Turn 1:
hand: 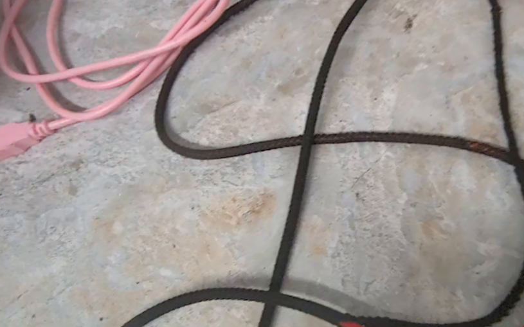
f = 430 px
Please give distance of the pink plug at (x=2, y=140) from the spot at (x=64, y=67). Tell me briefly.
Somewhere around 0.05 m.

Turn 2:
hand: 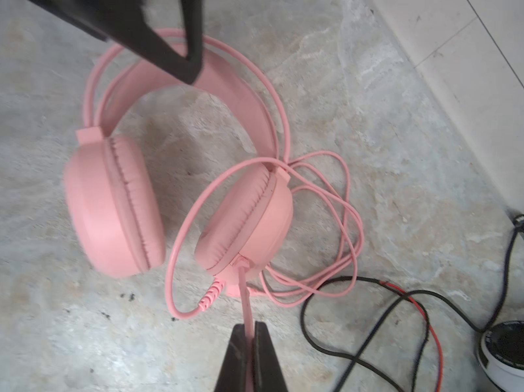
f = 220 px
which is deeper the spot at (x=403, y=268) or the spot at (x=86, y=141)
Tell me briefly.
That would be the spot at (x=403, y=268).

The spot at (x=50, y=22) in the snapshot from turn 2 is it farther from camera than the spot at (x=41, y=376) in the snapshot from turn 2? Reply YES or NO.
YES.

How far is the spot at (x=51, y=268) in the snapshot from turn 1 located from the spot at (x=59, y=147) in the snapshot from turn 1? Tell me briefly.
Roughly 0.06 m.

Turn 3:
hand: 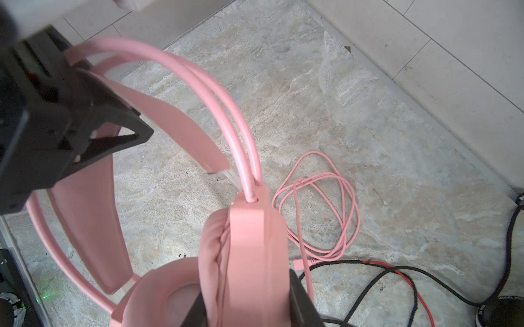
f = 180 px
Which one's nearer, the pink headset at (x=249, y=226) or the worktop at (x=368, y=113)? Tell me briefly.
The pink headset is closest.

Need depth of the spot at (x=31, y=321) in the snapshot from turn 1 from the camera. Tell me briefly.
Close to 0.23 m.

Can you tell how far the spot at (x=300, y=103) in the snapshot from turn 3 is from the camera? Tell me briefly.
I'd say 0.36 m.

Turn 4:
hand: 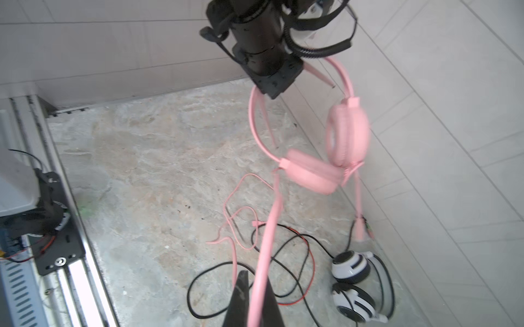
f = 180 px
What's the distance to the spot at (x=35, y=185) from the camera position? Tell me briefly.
0.28 m or so.

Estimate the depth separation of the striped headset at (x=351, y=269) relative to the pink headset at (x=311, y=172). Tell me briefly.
By about 0.18 m.

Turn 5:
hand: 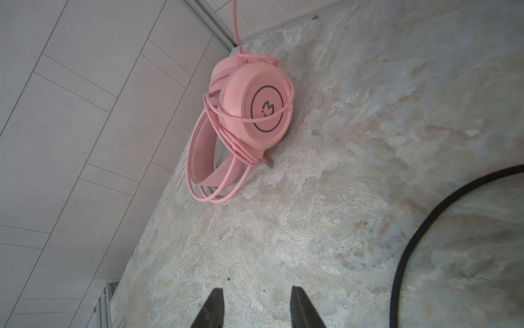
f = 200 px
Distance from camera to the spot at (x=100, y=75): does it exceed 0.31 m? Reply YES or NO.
YES.

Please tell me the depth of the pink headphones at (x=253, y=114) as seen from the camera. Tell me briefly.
0.25 m.

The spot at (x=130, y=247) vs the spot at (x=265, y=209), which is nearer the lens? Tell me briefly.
That would be the spot at (x=265, y=209).

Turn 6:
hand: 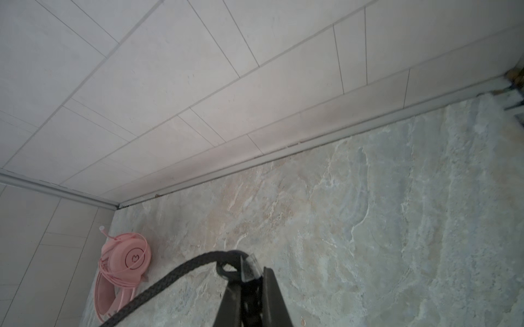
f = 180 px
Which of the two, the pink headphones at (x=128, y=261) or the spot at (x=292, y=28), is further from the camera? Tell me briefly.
The pink headphones at (x=128, y=261), I'd say.

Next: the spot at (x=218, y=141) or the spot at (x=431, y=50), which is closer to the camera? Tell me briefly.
Going with the spot at (x=431, y=50).

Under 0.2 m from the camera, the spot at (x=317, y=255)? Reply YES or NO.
NO.

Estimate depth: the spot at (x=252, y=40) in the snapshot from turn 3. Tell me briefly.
Roughly 0.40 m from the viewpoint.

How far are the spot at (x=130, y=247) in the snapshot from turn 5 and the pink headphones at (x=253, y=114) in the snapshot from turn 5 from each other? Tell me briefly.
roughly 0.55 m

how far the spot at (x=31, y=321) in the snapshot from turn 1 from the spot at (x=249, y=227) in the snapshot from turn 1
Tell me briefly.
Estimated: 0.11 m.

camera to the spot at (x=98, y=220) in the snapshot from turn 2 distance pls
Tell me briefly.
It's 0.13 m away.

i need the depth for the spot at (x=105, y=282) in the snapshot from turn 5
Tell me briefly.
The camera is 0.53 m from the spot at (x=105, y=282) in the snapshot from turn 5.

